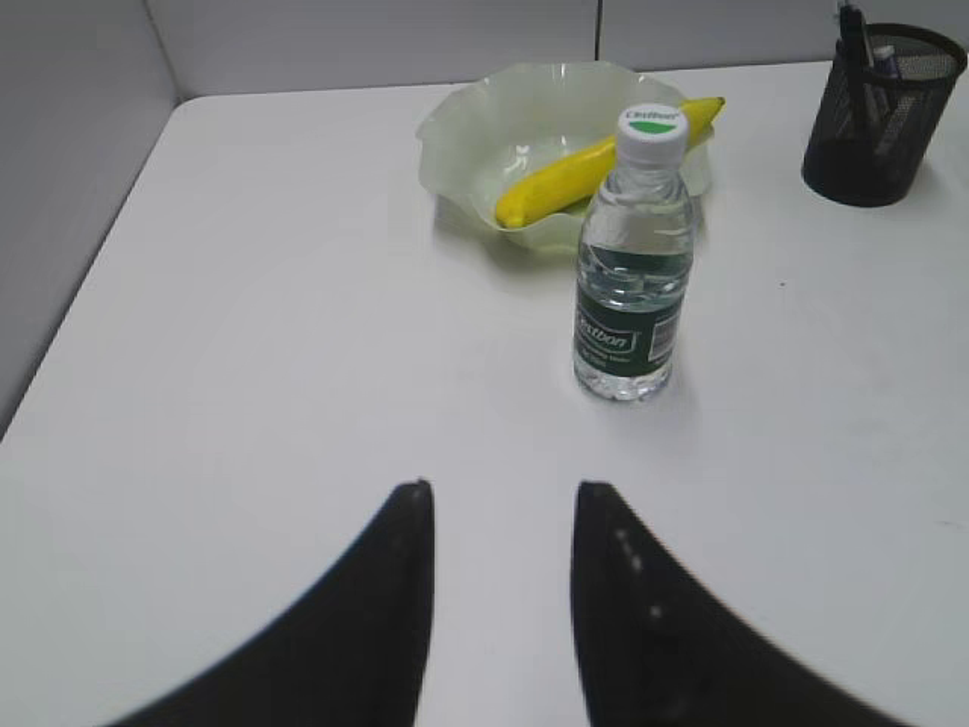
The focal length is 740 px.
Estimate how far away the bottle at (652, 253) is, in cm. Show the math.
Actual size ≈ 5.5 cm
Edges: (580, 246), (692, 258)
Size in pixels = √((692 − 580)² + (258 − 246)²) = 113 px
Depth = focal length × actual size ÷ size in pixels = 740 × 5.5 ÷ 113 = 36.0 cm
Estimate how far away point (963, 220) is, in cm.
53.2
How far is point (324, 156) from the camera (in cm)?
63.4
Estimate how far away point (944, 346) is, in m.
0.45
